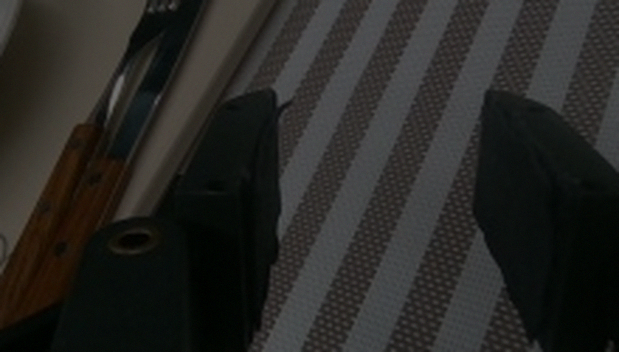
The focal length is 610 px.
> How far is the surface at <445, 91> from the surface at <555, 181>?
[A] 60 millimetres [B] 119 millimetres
[B]
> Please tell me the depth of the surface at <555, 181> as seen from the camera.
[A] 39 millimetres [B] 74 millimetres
[B]
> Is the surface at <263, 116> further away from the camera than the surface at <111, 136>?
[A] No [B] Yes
[A]
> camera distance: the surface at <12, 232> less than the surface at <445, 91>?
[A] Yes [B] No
[B]
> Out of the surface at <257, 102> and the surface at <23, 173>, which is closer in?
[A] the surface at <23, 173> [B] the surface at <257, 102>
[B]
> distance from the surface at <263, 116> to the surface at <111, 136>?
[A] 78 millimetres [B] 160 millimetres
[B]
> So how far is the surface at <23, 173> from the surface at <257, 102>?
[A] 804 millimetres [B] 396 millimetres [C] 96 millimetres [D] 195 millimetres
[D]
